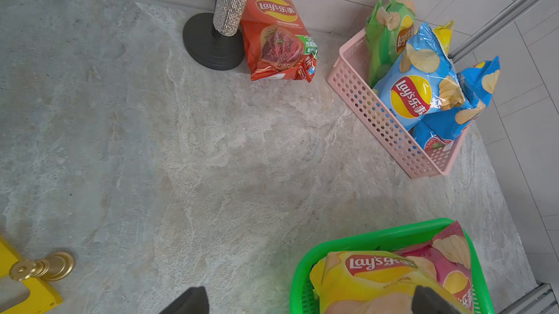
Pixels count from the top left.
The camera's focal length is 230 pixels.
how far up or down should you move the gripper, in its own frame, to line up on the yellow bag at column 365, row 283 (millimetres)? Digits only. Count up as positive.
-129
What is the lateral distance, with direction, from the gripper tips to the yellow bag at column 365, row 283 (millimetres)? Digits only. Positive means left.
-56
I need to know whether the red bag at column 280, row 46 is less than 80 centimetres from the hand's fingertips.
yes
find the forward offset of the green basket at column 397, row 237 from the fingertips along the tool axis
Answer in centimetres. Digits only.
22.5
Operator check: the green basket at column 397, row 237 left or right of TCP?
right
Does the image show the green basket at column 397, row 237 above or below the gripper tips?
above
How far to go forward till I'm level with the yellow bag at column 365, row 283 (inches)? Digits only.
4.0
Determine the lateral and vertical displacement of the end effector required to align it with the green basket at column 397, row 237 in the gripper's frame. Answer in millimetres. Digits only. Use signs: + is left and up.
[-140, -189]
